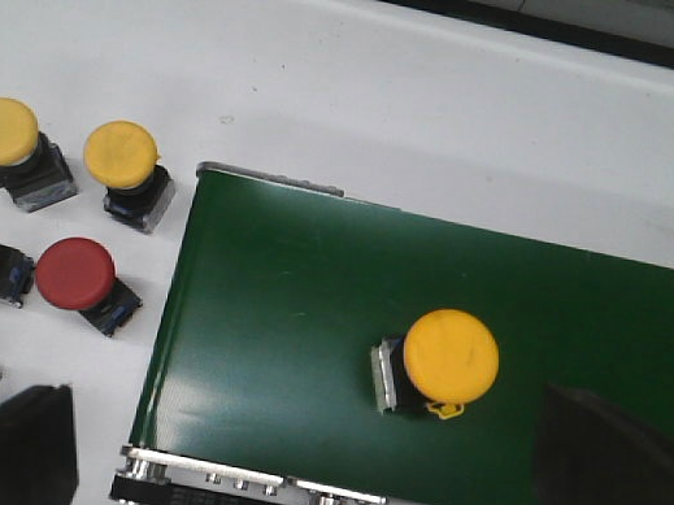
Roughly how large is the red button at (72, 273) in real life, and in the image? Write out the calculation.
True size ≈ 3.8 cm
Opposite edges: (35, 273), (114, 273)
Apparent size = 114 − 35 = 79 px
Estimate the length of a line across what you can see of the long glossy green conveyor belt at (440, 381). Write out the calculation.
True size ≈ 14.5 cm
Opposite edges: (416, 501), (472, 228)
Apparent size = √((472 − 416)² + (501 − 228)²) = 279 px
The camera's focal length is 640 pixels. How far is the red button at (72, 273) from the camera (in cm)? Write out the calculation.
Distance = focal length × true size / apparent size = 640 × 3.8 / 79 = 30.8 cm
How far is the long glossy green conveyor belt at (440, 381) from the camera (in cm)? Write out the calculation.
Distance = focal length × true size / apparent size = 640 × 14.5 / 279 = 33.3 cm
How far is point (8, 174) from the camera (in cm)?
36.2
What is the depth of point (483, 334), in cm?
25.9
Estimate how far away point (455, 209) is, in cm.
42.4
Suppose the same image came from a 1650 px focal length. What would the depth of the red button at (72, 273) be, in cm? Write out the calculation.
Distance = focal length × true size / apparent size = 1650 × 3.8 / 79 = 79.4 cm
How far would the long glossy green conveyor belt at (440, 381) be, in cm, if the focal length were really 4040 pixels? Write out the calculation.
Distance = focal length × true size / apparent size = 4040 × 14.5 / 279 = 210.0 cm
